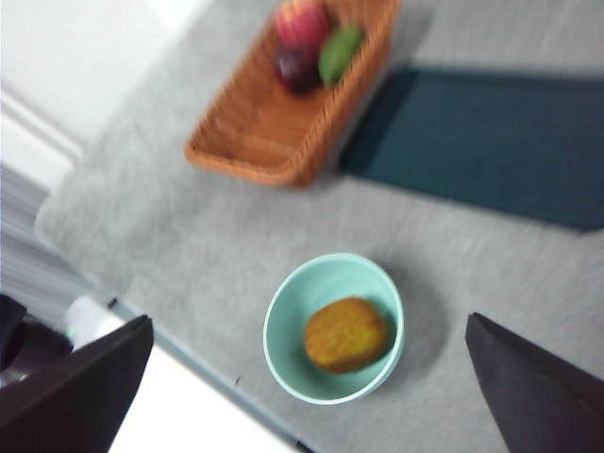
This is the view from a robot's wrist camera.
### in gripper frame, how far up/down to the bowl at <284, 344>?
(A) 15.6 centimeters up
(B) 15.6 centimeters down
B

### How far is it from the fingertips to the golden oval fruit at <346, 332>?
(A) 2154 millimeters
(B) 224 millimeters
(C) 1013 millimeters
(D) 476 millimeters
B

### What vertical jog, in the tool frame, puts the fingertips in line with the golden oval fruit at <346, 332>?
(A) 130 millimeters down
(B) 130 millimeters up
A

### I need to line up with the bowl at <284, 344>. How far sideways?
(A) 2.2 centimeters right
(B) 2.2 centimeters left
B

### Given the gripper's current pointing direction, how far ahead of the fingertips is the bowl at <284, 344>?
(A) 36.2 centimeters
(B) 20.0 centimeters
B

